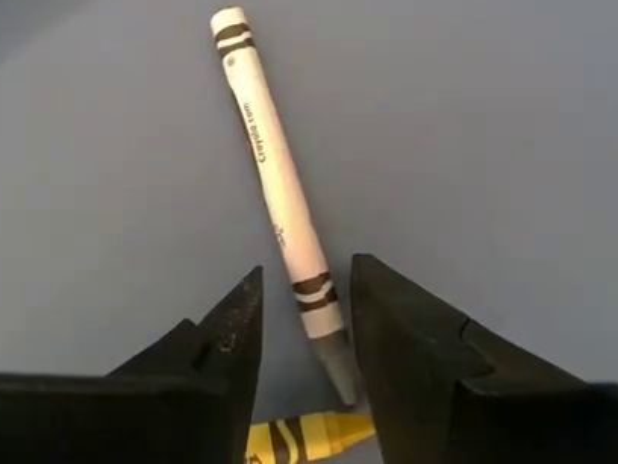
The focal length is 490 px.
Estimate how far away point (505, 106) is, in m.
0.117
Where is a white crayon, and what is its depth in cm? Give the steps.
Location: (274, 178)
Edge pixels: (226, 8), (349, 403)
Apparent span = sqrt((349 - 226)^2 + (403 - 8)^2) = 414 px
True span: about 9.5 cm
Distance from the camera = focal length * true span / apparent span = 490 * 9.5 / 414 = 11.2 cm
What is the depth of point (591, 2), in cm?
12.1
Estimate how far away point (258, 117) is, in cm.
11.2
